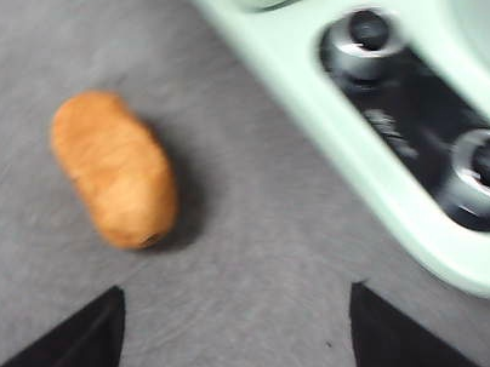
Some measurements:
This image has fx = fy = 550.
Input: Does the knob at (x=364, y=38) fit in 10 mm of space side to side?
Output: Nope
